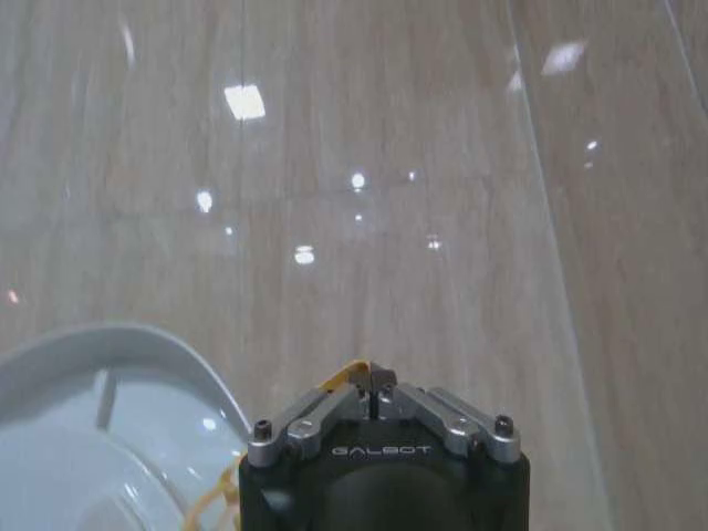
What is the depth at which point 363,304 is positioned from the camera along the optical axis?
0.529 meters

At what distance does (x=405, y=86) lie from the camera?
0.626 m

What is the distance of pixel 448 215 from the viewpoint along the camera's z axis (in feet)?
1.851

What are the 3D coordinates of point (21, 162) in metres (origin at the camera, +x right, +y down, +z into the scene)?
(-0.575, -0.140, 0.602)

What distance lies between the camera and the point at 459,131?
0.603 m

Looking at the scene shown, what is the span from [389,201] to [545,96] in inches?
10.32

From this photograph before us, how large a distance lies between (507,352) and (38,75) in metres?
0.887

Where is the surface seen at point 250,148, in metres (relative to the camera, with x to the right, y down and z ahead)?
(-0.186, -0.157, 0.607)

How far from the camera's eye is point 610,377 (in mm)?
433

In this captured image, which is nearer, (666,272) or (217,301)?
(666,272)

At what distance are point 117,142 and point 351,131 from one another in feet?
1.324

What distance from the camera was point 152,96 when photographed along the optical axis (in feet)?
2.087

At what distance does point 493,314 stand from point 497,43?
37.4 cm

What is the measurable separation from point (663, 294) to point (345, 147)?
0.444 metres

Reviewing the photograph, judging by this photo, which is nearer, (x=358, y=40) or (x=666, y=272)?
(x=666, y=272)

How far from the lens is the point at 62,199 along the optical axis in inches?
22.97

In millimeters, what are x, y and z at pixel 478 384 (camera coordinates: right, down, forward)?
(162, 115, 491)

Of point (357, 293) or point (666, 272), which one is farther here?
point (357, 293)

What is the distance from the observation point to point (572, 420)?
47.1 centimetres

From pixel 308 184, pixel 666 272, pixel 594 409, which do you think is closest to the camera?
pixel 666 272

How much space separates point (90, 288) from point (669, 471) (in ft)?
2.452

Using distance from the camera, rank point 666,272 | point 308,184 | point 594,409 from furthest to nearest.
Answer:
point 308,184
point 594,409
point 666,272

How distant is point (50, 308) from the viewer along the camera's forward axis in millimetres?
531
